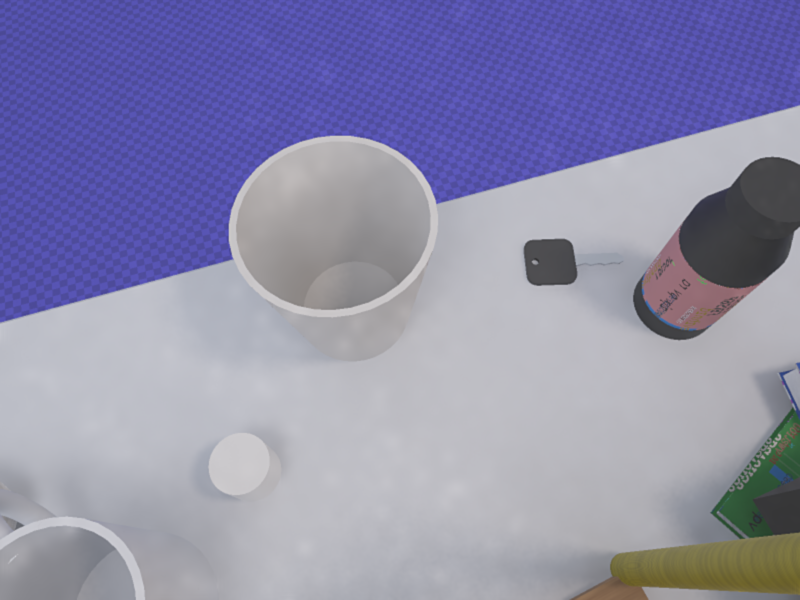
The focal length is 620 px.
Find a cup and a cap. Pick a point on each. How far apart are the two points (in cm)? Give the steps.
Cup: at (337, 241), depth ≈ 33.5 cm
Cap: at (244, 467), depth ≈ 28.5 cm
Gap in the image plane ≈ 11.4 cm
Depth gap = 33.5 - 28.5 = 5.0 cm
Distance = √(gap in the image plane² + depth gap²) = √(11.4² + 5.0²) = 12.4 cm
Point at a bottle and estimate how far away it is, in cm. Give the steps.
Pixel: (722, 251)
Opposite edges: (692, 209), (757, 285)
Span in the image = √((757 - 692)² + (285 - 209)²) = 100 px
Real span ≈ 4.2 cm
Distance = focal length × real span / span in the image = 620 × 4.2 / 100 = 26.0 cm
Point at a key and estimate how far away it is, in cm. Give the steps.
Pixel: (559, 261)
Opposite edges: (525, 263), (623, 259)
Span in the image = √((623 - 525)² + (263 - 259)²) = 98 px
Real span ≈ 5.5 cm
Distance = focal length × real span / span in the image = 620 × 5.5 / 98 = 34.8 cm
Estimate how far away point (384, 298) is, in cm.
24.4
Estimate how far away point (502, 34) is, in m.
1.263
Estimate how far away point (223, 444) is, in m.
0.289
